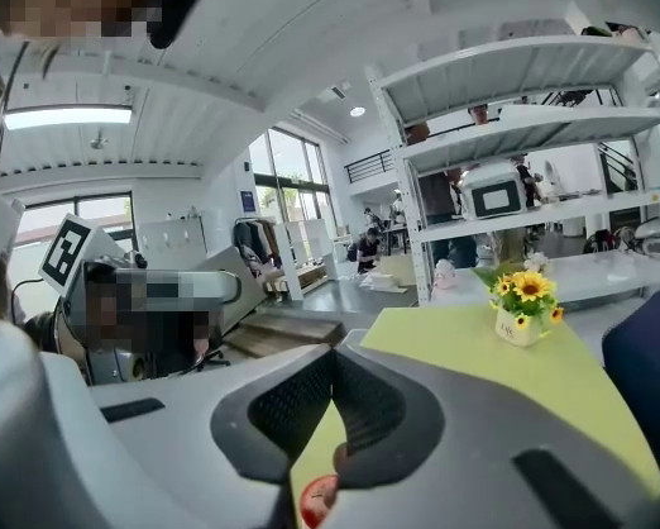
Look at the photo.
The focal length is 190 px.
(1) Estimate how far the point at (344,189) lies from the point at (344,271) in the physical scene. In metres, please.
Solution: 4.15 m
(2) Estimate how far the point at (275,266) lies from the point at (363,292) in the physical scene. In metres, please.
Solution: 2.11 m
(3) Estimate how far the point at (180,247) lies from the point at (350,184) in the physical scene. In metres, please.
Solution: 6.52 m
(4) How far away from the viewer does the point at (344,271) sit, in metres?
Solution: 4.12 m
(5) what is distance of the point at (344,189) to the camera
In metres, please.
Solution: 6.94 m
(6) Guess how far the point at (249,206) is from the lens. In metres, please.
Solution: 3.78 m
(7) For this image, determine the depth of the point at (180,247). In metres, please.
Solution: 2.34 m
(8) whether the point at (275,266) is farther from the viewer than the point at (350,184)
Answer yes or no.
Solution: no
